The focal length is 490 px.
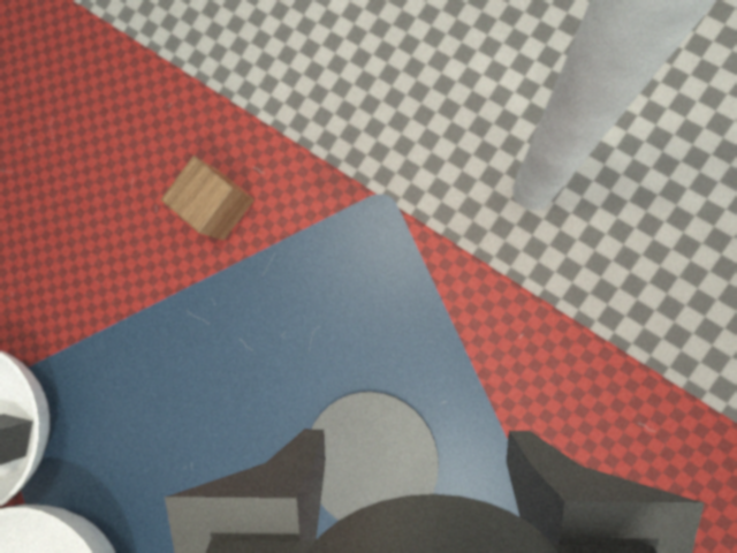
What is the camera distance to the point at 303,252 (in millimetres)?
393

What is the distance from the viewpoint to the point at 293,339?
389 mm

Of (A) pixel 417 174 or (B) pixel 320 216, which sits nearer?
(B) pixel 320 216

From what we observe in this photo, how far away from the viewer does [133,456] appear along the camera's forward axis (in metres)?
0.41

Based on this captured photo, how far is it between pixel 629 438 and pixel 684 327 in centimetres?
82.1

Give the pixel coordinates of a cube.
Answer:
(206, 199)

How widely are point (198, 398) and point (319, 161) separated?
21.5cm

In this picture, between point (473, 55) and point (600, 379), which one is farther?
point (473, 55)

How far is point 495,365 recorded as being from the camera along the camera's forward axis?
362 mm

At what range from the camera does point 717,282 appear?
1.01m

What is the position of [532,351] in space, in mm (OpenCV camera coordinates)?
(119, 55, 358)

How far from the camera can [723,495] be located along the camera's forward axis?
1.080 feet

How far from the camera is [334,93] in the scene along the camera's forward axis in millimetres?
1190

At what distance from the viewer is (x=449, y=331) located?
0.37 m

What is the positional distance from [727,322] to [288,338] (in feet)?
3.29

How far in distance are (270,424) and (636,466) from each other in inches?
10.49

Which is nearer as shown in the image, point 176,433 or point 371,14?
point 176,433

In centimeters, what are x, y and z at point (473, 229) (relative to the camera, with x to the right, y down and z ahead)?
(23.6, -10.5, 110.7)

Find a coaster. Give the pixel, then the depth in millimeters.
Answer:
(374,452), 367 millimeters
